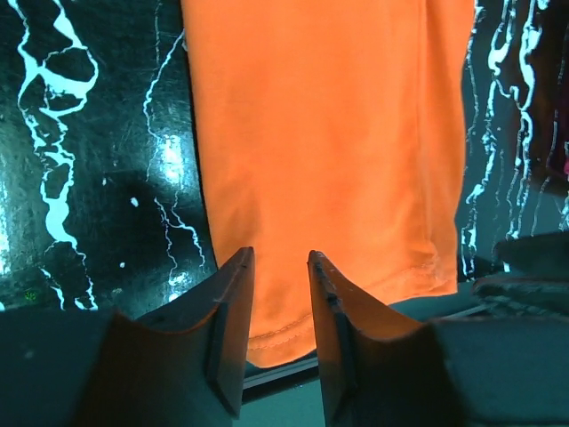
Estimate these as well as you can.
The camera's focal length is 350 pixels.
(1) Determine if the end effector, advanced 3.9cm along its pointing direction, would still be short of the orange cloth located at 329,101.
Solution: yes
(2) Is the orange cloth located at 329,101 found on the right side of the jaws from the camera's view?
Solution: yes
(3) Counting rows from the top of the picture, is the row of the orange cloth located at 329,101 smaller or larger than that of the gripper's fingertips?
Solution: smaller
